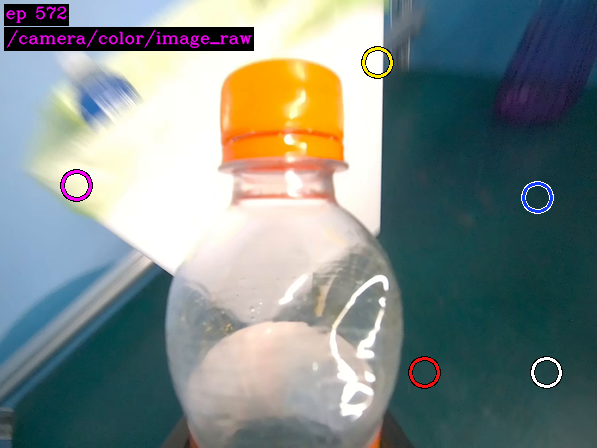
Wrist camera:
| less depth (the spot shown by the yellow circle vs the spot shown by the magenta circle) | The spot shown by the magenta circle |
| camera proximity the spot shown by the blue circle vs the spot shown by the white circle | The spot shown by the white circle |
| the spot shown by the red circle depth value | 28.6 centimetres |
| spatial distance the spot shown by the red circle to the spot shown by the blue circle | 27.6 centimetres |
